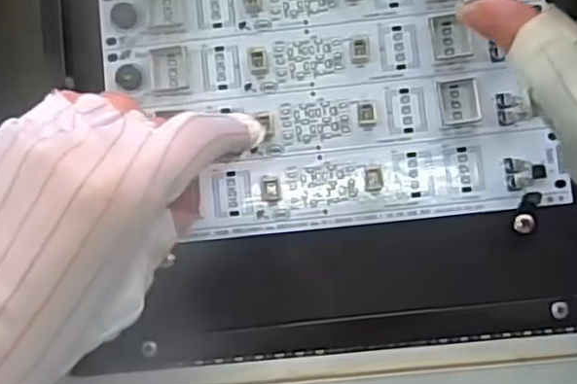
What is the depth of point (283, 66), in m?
0.326
